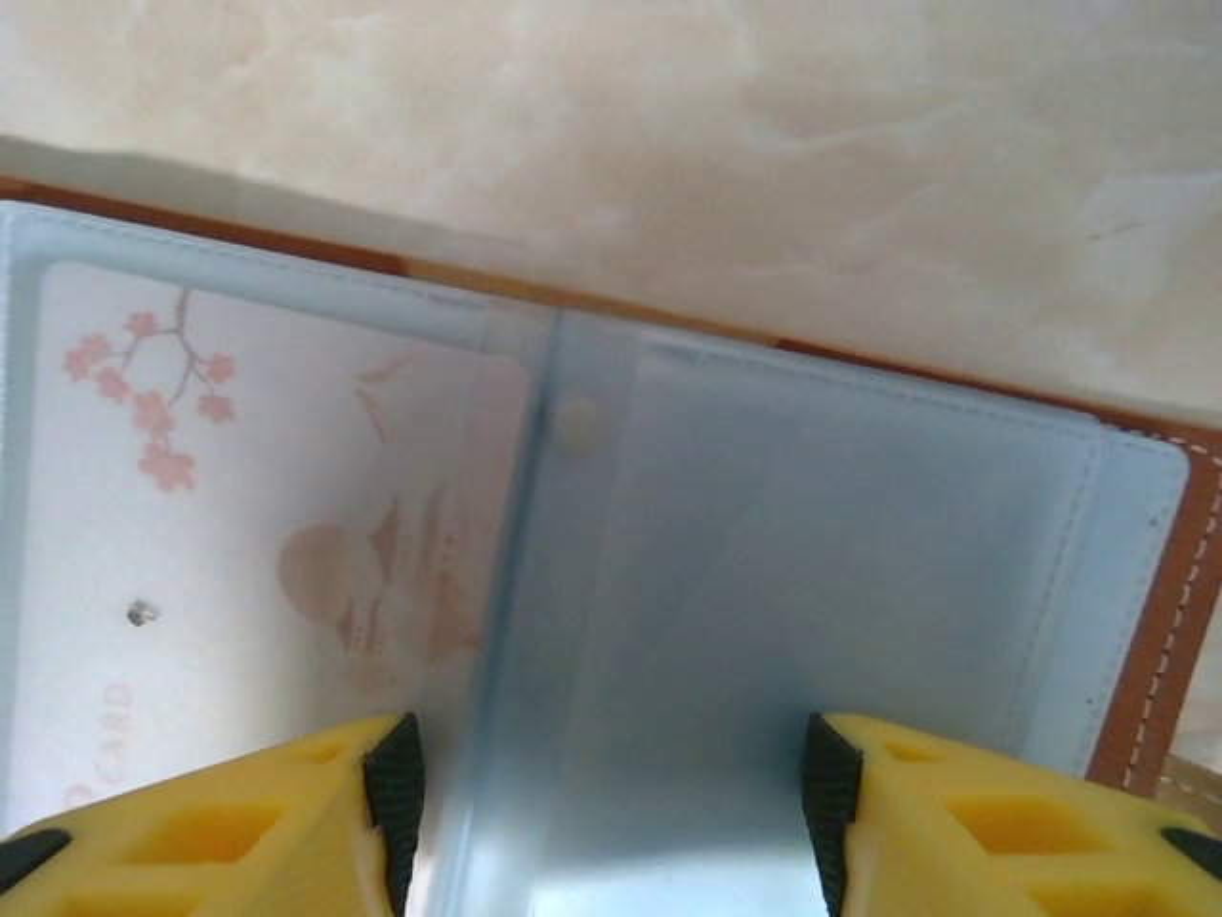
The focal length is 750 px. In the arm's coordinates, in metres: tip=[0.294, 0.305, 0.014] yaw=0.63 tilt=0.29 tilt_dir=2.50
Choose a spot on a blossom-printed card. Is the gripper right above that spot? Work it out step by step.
Blossom-printed card: pixel (270, 488)
Going straight down, the gripper lands at: (616, 750)
Gap right in the image ~ -0.039 m
Gap up in the image ~ 0.035 m
Image right, in the arm's axes = (cos(yaw), sin(yaw)) = (cos(0.63), sin(0.63)) = (0.808, 0.589)
Image up, in the arm's axes = (-sin(yaw), cos(yaw)) = (-0.589, 0.808)
Move = gap right * image right + gap up * image up = -0.039 * (0.808, 0.589) + 0.035 * (-0.589, 0.808) = (-0.052, 0.005) m
Target = tip + move = (0.294, 0.305) + (-0.052, 0.005) = (0.242, 0.310) m
Length of the move = sqrt((-0.052)**2 + 0.005**2) = 0.052 m
Lined up (within 0.02 m)? 0.052 >= 0.02, so no
